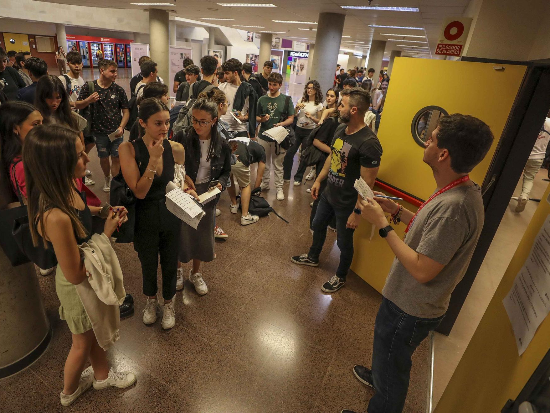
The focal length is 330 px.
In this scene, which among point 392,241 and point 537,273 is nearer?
point 537,273

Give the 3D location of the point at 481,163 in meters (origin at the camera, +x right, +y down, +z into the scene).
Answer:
(1.50, -0.31, 2.36)

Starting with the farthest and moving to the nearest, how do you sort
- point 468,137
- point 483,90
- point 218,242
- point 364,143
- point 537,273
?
point 218,242 > point 364,143 > point 483,90 > point 468,137 > point 537,273

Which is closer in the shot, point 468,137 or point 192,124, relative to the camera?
point 468,137

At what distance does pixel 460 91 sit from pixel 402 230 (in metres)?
1.24

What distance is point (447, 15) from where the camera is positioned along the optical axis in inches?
257

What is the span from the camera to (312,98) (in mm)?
5532

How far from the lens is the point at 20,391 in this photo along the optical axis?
2.15 meters

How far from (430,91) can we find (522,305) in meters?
1.98

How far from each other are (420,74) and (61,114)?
3.30 metres

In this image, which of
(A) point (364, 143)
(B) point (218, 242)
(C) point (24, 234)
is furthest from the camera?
(B) point (218, 242)

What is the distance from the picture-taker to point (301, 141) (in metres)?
5.68

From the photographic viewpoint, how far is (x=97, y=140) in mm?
4492

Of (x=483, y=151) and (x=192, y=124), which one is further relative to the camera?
(x=192, y=124)

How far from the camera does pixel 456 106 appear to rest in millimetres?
2497

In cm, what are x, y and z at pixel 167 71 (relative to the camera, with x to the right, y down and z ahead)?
(-403, -503, 1233)

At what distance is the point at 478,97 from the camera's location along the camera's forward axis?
7.73 feet

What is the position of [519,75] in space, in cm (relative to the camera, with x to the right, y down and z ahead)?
(161, -86, 214)

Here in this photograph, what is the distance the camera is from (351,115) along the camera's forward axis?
9.28 feet

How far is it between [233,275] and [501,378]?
260 centimetres

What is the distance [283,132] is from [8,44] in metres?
23.6

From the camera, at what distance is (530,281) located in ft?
4.04

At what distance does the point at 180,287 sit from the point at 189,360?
2.84ft
